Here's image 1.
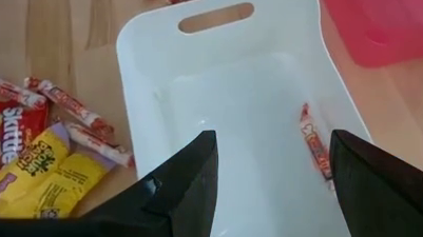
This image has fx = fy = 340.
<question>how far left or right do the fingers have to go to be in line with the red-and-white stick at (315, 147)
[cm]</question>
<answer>Looks like 3.8 cm to the right.</answer>
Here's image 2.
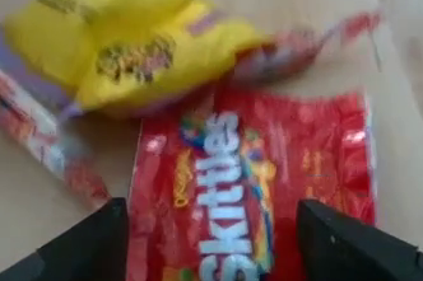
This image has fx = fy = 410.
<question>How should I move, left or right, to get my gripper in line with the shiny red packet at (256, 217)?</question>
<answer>The shiny red packet at (256, 217)? right.</answer>
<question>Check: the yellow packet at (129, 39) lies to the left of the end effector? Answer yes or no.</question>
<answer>Yes.</answer>
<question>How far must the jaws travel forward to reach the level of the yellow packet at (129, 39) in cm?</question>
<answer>Around 2.8 cm to go.</answer>
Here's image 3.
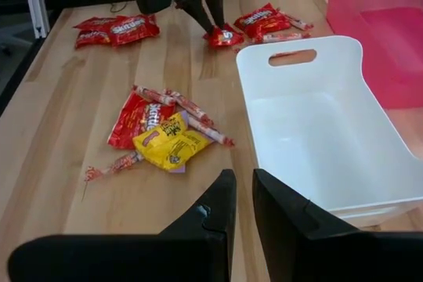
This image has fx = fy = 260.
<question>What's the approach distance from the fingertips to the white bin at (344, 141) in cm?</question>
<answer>It's 17.6 cm.</answer>
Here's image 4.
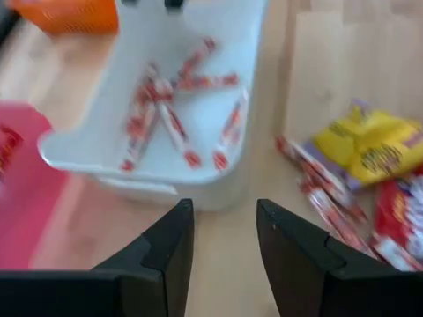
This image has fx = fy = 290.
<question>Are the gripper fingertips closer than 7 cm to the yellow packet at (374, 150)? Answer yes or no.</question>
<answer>No.</answer>
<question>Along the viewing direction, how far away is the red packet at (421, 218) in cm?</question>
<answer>Depth: 18.2 cm.</answer>
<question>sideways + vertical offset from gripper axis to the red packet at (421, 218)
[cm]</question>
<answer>Shift it 13.2 cm to the right and 4.2 cm down.</answer>
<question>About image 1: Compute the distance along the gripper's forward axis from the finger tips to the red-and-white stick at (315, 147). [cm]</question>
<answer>Roughly 12.8 cm.</answer>
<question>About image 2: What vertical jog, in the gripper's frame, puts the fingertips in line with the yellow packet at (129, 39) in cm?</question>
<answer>Jog 4.3 cm up.</answer>
